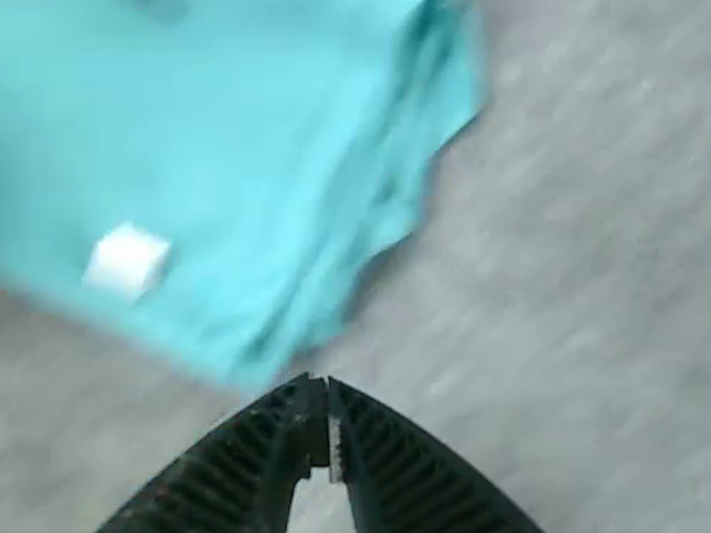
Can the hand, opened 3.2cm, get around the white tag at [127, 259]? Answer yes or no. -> Yes
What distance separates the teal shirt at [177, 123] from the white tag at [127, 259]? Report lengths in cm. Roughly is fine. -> 5cm
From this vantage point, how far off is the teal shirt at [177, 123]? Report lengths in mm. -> 206mm
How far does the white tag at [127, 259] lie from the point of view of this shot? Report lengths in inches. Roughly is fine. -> 8in
